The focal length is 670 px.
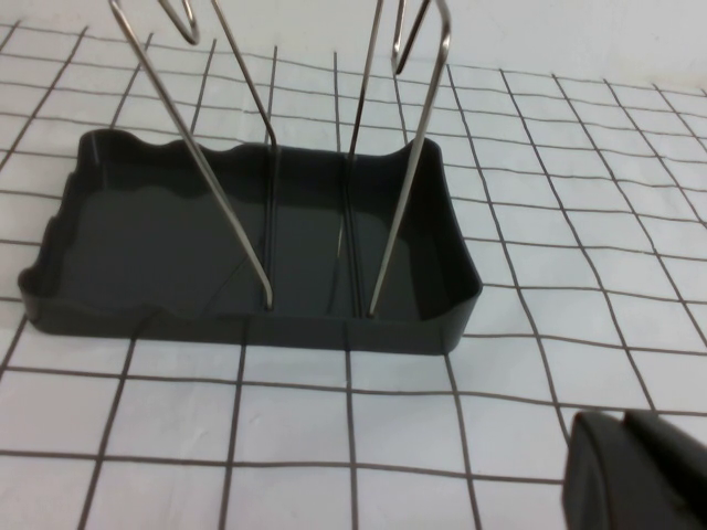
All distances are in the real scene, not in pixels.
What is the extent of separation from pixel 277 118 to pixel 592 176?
22.8 cm

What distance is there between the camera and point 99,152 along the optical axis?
0.389 m

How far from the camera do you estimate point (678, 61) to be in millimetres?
582

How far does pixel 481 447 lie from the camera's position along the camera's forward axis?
30.0cm

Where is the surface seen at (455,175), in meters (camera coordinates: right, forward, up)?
(0.071, 0.454, 0.071)

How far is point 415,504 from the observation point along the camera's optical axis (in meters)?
0.274

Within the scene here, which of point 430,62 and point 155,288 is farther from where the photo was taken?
point 430,62

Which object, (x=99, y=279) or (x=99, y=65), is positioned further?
(x=99, y=65)

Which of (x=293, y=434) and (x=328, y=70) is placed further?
(x=328, y=70)

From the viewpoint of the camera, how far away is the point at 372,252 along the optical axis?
38.0cm

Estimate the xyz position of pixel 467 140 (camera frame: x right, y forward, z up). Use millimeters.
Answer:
(85, 489, 101)

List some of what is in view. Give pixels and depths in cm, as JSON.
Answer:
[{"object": "rack", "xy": [145, 221], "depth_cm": 36.5}]

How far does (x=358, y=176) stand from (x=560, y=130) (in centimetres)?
19.8

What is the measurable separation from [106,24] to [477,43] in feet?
0.973

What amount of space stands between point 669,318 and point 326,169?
219mm

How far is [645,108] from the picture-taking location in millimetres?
578

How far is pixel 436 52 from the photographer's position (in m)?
0.571

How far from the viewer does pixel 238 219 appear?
1.244 ft
